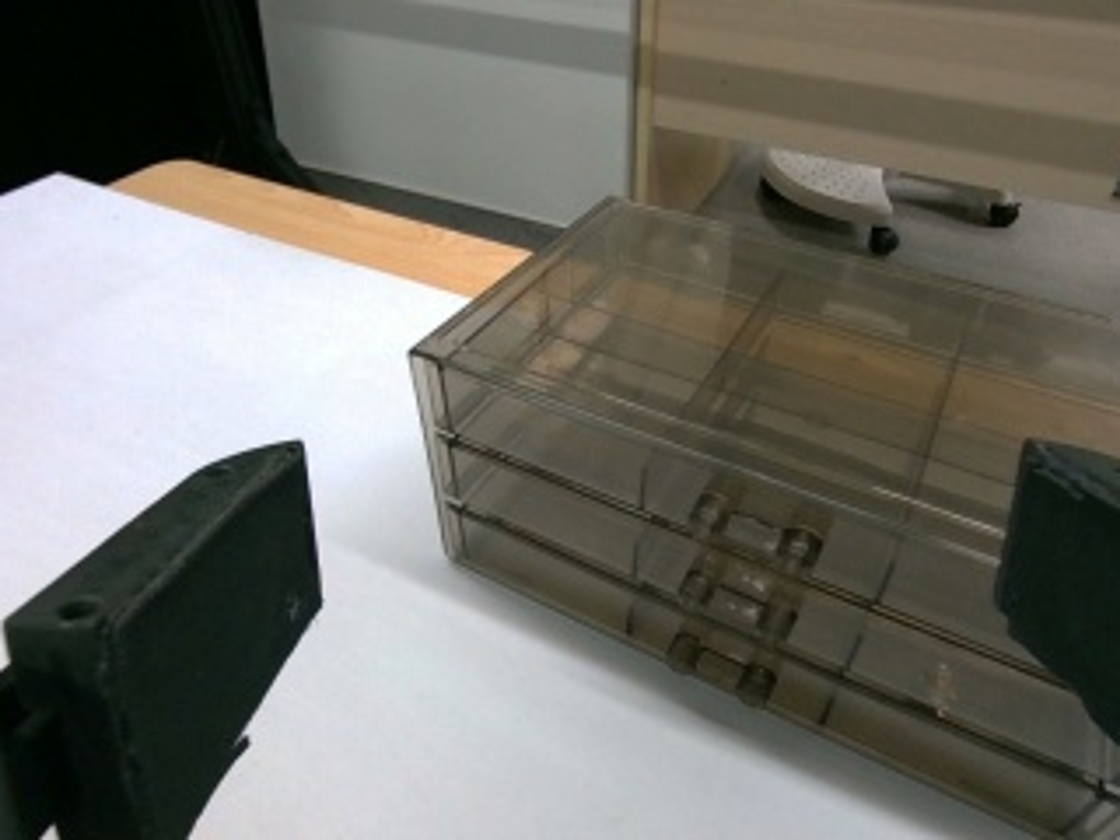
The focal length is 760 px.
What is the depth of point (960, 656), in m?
0.201
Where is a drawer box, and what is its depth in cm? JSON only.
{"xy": [827, 526], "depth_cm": 19.7}
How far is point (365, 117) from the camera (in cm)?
163.6
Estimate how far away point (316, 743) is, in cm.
24.8
